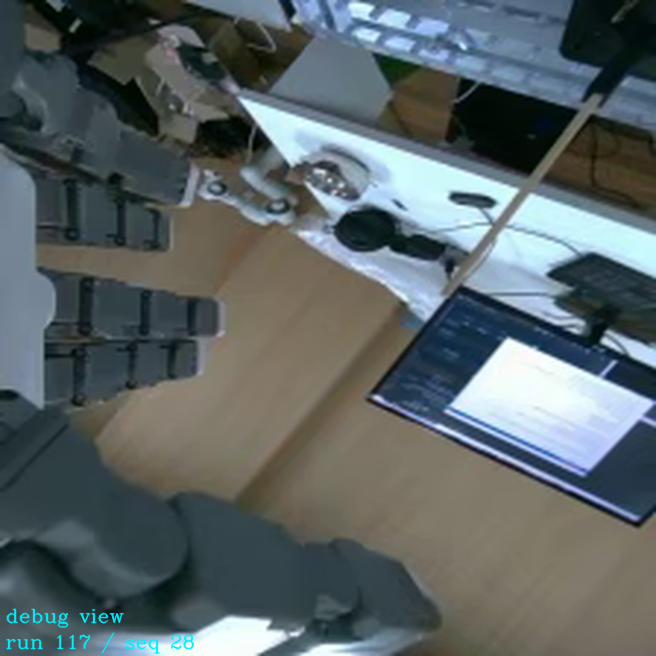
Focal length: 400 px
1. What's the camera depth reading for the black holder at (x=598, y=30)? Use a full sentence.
In camera coordinates, the black holder at (x=598, y=30) has a depth of 9.4 inches.
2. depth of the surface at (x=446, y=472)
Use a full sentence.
From the lens, the surface at (x=446, y=472) is about 100.3 inches away.
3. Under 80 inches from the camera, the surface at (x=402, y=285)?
Yes.
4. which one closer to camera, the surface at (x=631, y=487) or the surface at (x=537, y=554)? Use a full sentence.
Depth-wise, of the surface at (x=631, y=487) and the surface at (x=537, y=554), the nearer is the surface at (x=631, y=487).
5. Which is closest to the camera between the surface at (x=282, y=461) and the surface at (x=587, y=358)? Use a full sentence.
The surface at (x=282, y=461) and the surface at (x=587, y=358) differ in depth, and the closer of them is the surface at (x=587, y=358).
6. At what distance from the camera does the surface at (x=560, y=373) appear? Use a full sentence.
The scene depth at the surface at (x=560, y=373) is 35.6 inches.
